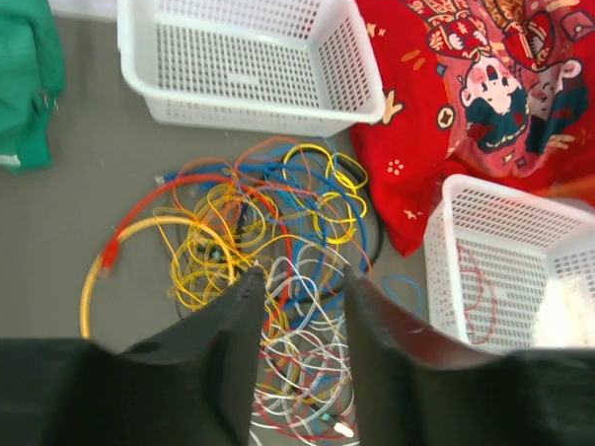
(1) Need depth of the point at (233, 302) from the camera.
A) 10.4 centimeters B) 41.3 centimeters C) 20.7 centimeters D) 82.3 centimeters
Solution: A
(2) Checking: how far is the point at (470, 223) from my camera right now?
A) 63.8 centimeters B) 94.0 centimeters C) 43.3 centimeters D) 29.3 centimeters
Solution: A
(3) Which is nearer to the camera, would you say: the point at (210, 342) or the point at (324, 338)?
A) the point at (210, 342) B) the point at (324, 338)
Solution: A
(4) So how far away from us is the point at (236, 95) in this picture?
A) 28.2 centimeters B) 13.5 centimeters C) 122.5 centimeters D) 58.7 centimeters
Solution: D
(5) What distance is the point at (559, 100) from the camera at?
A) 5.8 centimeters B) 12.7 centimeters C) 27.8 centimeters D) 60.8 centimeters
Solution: D
